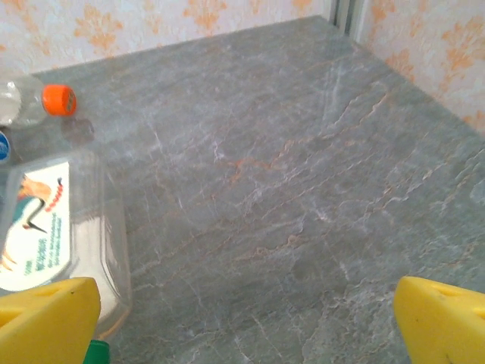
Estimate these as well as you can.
would the white label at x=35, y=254 travel farther from the camera or closer to it on its way to the small plastic bottle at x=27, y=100? Answer in JSON.
Answer:
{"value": "farther"}
To drag the small plastic bottle across to the white label, does it go up or down in the image? Answer in JSON.
Answer:
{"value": "down"}
Which way — left or right — should the gripper slide to avoid the small plastic bottle? Answer in JSON.
Answer:
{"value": "right"}
Answer right or left: which side of the white label is the gripper on in the image? Answer in JSON.
Answer:
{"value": "right"}
